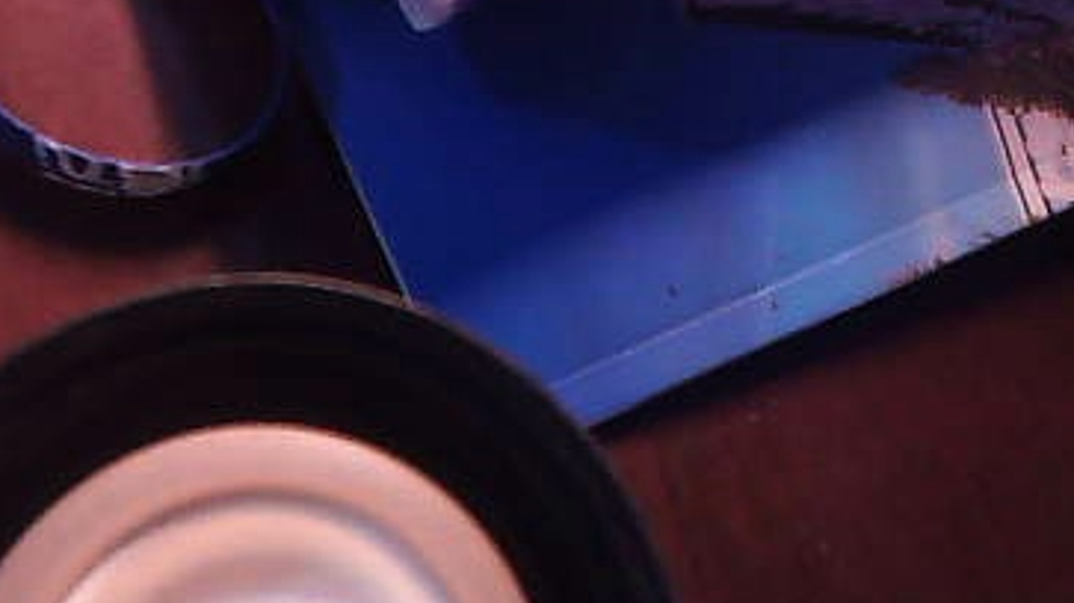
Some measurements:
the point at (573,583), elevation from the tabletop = 11cm.
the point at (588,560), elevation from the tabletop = 11cm.
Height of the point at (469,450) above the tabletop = 11cm.
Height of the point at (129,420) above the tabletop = 10cm.
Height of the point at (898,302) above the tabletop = 0cm.
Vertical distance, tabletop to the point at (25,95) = 0cm.
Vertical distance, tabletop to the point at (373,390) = 10cm.
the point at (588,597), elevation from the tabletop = 11cm.
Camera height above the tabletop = 21cm.
